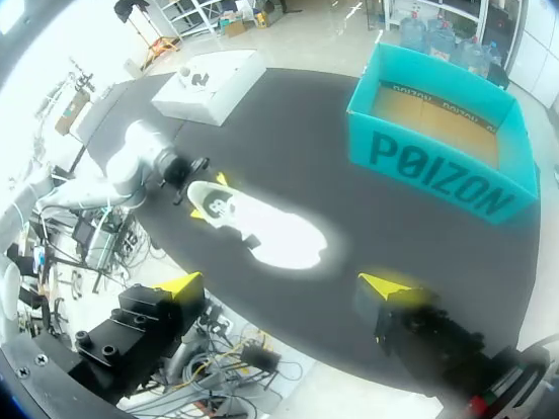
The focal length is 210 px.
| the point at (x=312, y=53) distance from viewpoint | 1845 mm. |
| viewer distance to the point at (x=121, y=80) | 2835 mm. |
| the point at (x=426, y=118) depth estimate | 415 mm. |
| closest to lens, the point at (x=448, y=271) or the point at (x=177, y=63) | The point at (x=448, y=271). |
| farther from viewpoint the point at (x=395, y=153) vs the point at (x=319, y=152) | The point at (x=319, y=152). |
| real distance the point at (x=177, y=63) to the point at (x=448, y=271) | 4213 mm. |
